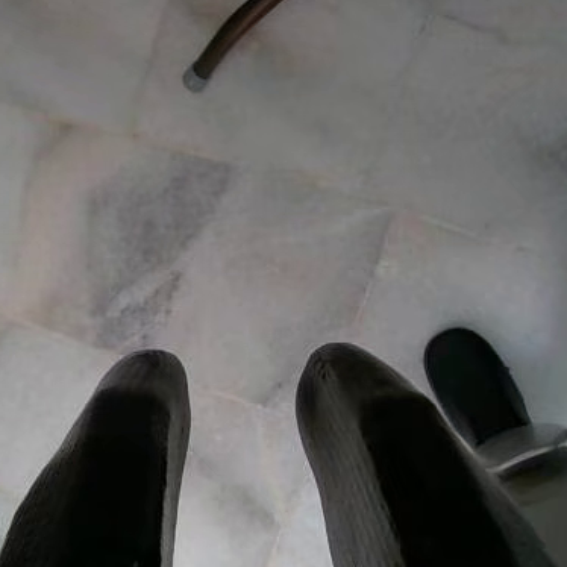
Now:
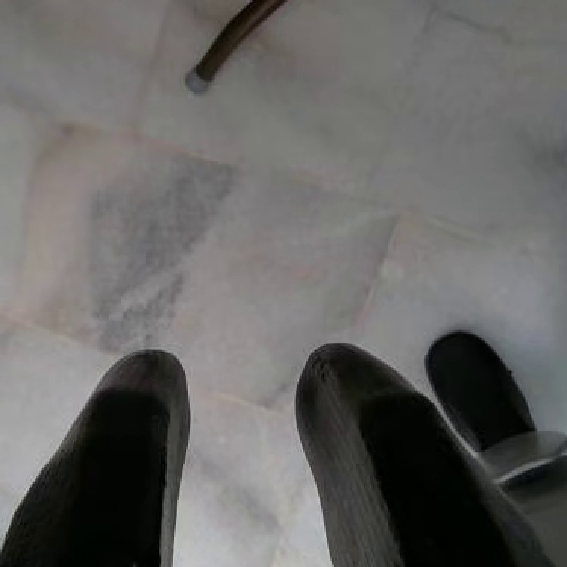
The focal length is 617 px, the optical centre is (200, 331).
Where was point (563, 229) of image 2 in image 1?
[558, 227]
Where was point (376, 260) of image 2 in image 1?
[373, 257]
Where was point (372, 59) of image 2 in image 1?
[368, 58]
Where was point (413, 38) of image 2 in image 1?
[409, 37]
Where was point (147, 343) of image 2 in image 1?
[145, 342]
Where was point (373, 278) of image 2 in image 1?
[370, 275]
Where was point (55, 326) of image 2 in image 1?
[52, 324]
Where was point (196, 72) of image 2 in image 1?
[193, 70]
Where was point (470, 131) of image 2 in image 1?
[466, 129]
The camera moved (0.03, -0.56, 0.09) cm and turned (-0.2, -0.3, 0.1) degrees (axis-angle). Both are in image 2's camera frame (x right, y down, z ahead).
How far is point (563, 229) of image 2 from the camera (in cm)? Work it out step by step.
Match in image 1: (558, 227)
Lens distortion: small
Corrected for the turn = (558, 227) rotated by (0.2, 0.3, -0.1) degrees = (562, 224)
Parallax in y = 224 − 229 = -5 px, too small to triangulate
Depth by eye ≈ 59.7 cm
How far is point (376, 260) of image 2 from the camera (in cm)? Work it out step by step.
Match in image 1: (373, 257)
Lens distortion: small
Corrected for the turn = (373, 257) rotated by (0.2, 0.3, -0.1) degrees = (376, 254)
Parallax in y = 254 − 260 = -6 px, too small to triangulate
Depth by eye ≈ 65.4 cm
